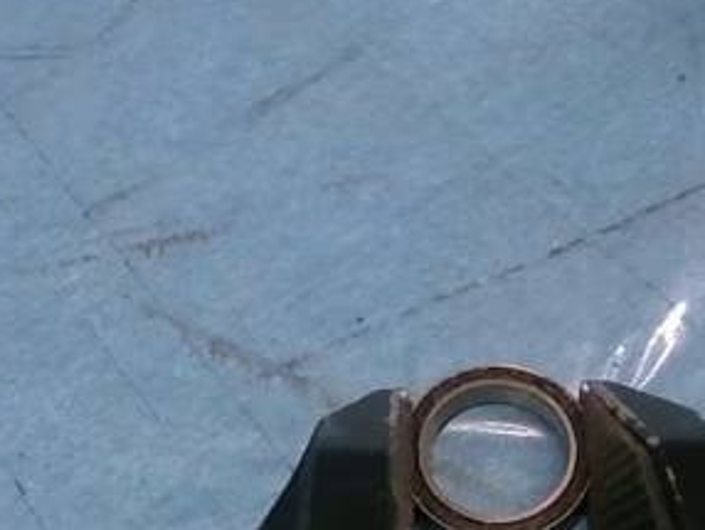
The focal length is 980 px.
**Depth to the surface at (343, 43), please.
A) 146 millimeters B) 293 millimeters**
A

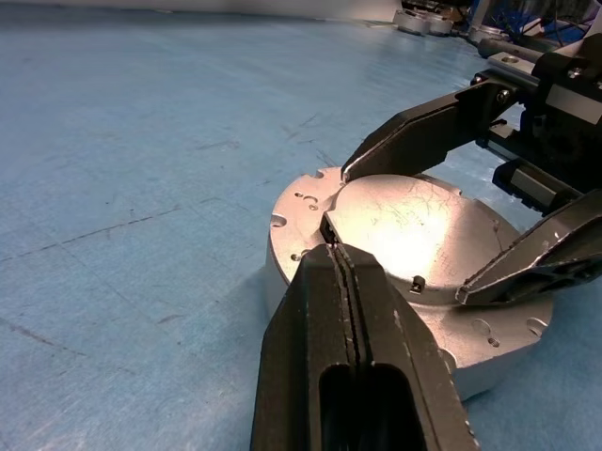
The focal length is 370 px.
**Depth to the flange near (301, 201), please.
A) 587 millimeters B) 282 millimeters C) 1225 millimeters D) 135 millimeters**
D

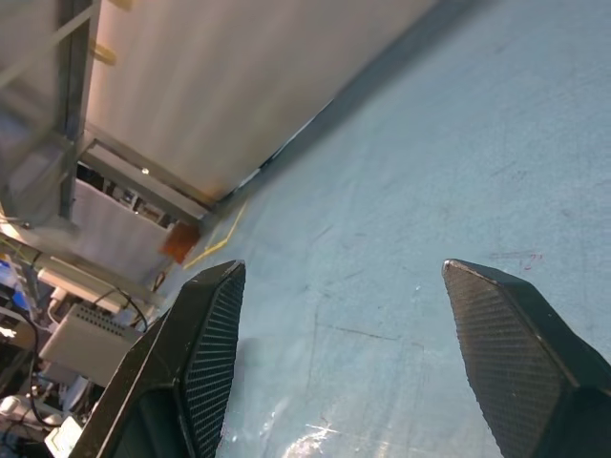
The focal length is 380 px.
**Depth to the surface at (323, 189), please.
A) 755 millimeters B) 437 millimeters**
B

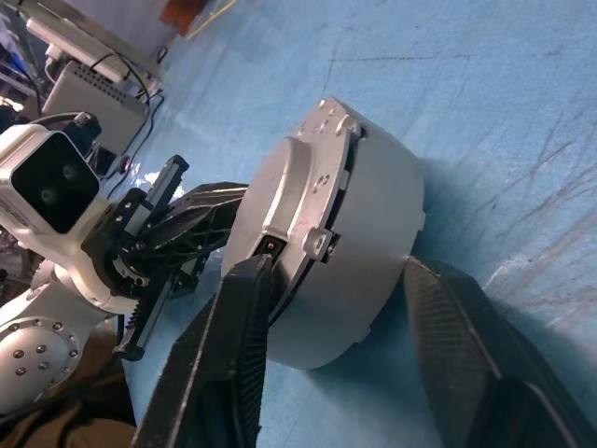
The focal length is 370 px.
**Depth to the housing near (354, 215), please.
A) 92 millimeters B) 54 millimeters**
A

